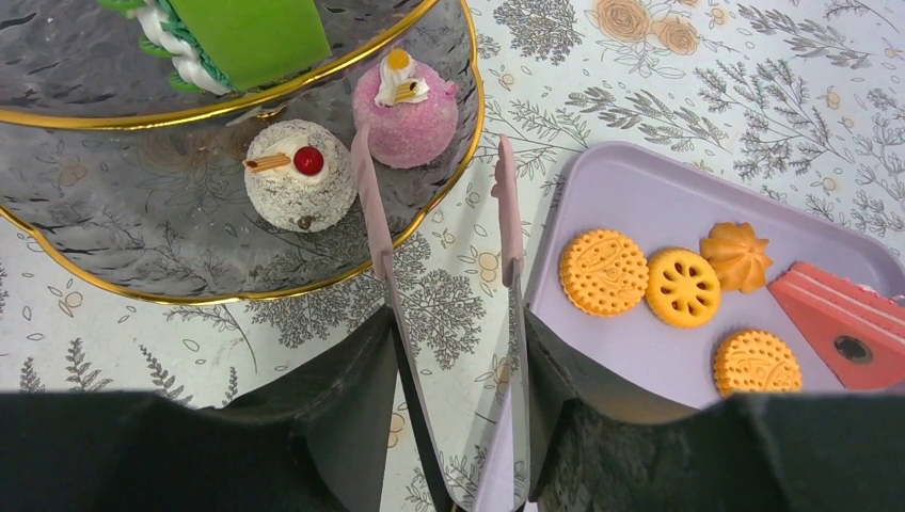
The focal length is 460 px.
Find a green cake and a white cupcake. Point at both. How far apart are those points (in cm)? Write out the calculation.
Green cake: at (251, 36), depth ≈ 11.0 cm
White cupcake: at (292, 187), depth ≈ 21.3 cm
Gap in the image plane ≈ 3.3 cm
Depth gap = 21.3 - 11.0 = 10.3 cm
Straight-line distance = √(gap in the image plane² + depth gap²) = √(3.3² + 10.3²) = 10.8 cm
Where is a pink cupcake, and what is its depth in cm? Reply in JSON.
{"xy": [405, 98], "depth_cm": 21.7}
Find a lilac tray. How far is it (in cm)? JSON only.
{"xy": [662, 368], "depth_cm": 24.8}
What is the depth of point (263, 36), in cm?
11.1
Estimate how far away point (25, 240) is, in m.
0.220
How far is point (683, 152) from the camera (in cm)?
29.0
